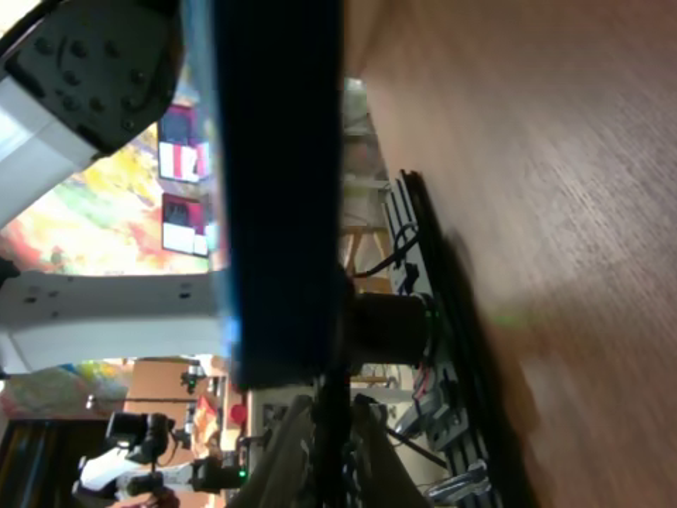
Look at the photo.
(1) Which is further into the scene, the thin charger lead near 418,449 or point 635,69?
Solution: The thin charger lead near 418,449, I'd say.
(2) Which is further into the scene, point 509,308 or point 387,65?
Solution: Point 387,65, I'd say.
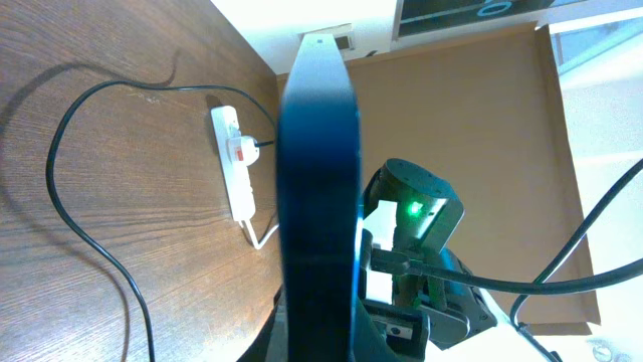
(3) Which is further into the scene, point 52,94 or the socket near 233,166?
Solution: The socket near 233,166, I'd say.
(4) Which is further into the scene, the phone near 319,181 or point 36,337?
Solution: Point 36,337, I'd say.
